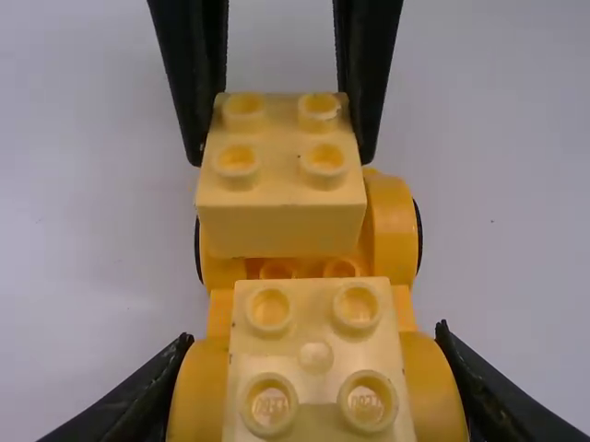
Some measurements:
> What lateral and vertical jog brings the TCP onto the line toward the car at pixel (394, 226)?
Right 0.02 m, up 0.03 m.
